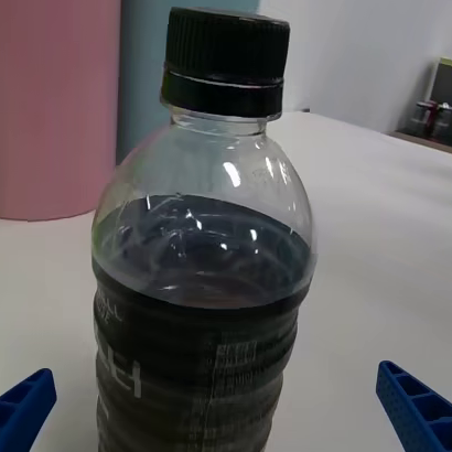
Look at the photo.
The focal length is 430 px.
Out of the pink bin and the bottle @ (x=204, y=259), closest to the camera is the bottle.
The picture puts the black cap at a depth of 9.8 centimetres.
The breadth of the black cap is about 2.9 centimetres.
